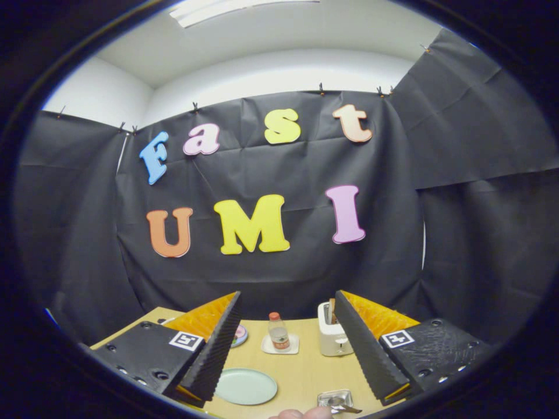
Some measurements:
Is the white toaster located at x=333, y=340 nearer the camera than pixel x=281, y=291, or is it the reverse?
white toaster located at x=333, y=340

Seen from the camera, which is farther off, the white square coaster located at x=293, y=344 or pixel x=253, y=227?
pixel x=253, y=227

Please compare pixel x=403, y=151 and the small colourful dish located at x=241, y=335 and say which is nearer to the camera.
small colourful dish located at x=241, y=335

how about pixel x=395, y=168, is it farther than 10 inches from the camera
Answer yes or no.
Yes.

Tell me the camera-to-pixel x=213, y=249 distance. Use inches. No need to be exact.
35

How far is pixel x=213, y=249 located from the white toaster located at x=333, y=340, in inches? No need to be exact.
28

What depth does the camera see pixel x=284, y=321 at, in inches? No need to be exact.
28

